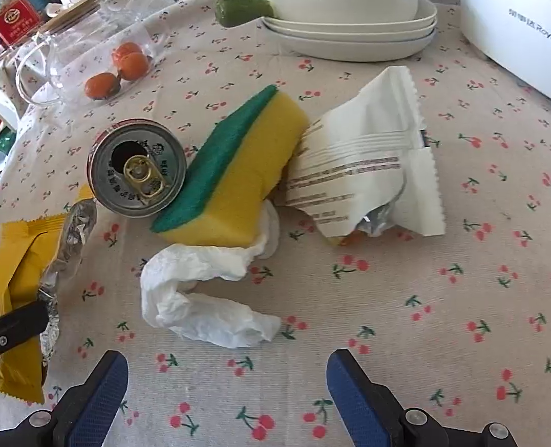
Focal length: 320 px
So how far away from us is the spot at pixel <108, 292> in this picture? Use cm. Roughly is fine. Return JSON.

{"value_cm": 17}

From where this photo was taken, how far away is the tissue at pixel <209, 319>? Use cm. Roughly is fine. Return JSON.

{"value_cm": 12}

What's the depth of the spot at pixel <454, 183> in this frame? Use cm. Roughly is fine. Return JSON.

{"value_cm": 16}

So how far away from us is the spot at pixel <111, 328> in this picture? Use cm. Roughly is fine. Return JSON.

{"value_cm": 15}

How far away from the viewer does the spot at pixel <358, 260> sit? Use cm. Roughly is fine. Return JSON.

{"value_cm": 15}

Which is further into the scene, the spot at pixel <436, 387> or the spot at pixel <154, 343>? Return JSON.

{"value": "spot at pixel <154, 343>"}

